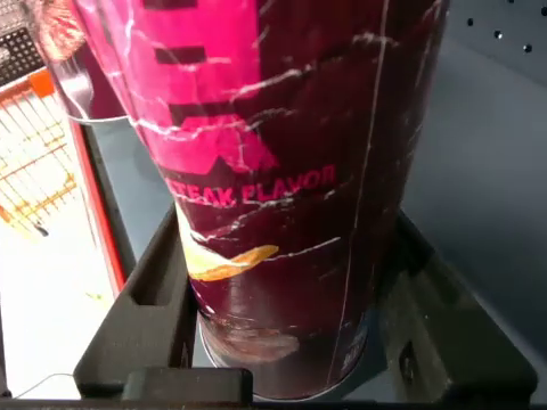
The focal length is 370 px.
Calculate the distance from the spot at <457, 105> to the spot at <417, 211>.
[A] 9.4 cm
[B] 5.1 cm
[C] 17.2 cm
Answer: [A]
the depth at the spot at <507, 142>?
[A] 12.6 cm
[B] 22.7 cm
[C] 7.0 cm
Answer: [B]
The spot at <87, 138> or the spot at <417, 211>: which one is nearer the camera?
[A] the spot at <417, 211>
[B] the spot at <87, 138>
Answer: [A]
